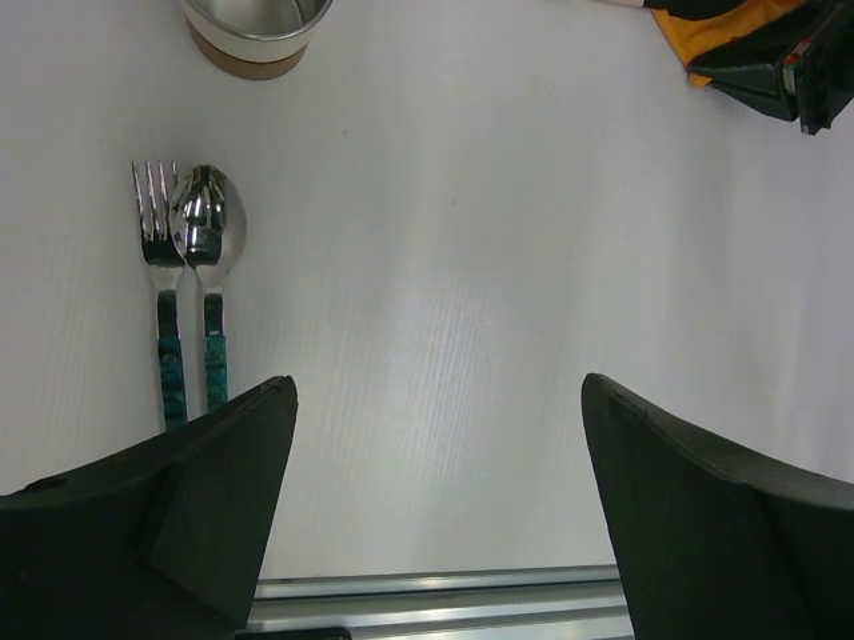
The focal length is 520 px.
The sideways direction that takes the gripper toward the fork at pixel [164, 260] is left.
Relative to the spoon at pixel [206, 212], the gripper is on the right.
